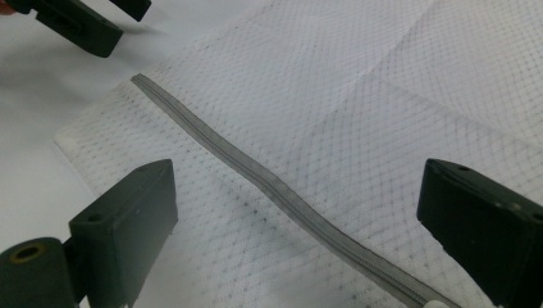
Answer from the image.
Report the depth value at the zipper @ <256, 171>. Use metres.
0.171 metres
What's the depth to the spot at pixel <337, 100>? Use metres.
0.200 metres
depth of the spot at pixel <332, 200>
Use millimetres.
158 millimetres
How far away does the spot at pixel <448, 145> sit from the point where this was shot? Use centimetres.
17.4 centimetres
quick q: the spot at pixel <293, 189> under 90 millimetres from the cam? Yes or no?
no
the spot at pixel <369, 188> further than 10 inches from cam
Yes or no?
no
